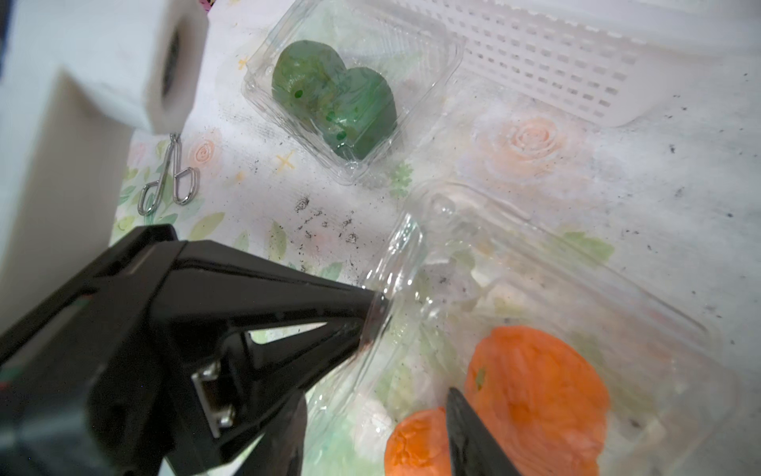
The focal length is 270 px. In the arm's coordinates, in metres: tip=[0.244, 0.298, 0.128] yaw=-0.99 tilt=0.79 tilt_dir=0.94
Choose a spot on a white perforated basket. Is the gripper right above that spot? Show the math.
White perforated basket: at (556, 53)
Going straight down, the gripper lands at: (427, 361)
Gap right in the image: about 0.096 m
Gap up in the image: about 0.176 m
Image right, in the arm's axes = (cos(yaw), sin(yaw)) = (cos(-0.99), sin(-0.99)) = (0.549, -0.836)
Image up, in the arm's axes = (-sin(yaw), cos(yaw)) = (0.836, 0.549)
Move = gap right * image right + gap up * image up = 0.096 * (0.549, -0.836) + 0.176 * (0.836, 0.549) = (0.200, 0.016) m
Target = tip + move = (0.244, 0.298) + (0.200, 0.016) = (0.444, 0.314) m
Distance to move = sqrt(0.200^2 + 0.016^2) = 0.201 m
Lined up (within 0.02 m)? 0.201 >= 0.02, so no
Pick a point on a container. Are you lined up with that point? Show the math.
Container: at (366, 40)
Going straight down, the gripper lands at: (427, 361)
Gap right in the image: about -0.052 m
Gap up in the image: about 0.311 m
Image right, in the arm's axes = (cos(yaw), sin(yaw)) = (cos(-0.99), sin(-0.99)) = (0.549, -0.836)
Image up, in the arm's axes = (-sin(yaw), cos(yaw)) = (0.836, 0.549)
Move = gap right * image right + gap up * image up = -0.052 * (0.549, -0.836) + 0.311 * (0.836, 0.549) = (0.231, 0.214) m
Target = tip + move = (0.244, 0.298) + (0.231, 0.214) = (0.475, 0.512) m
Distance to move = sqrt(0.231^2 + 0.214^2) = 0.315 m
Lined up (within 0.02 m)? 0.315 >= 0.02, so no
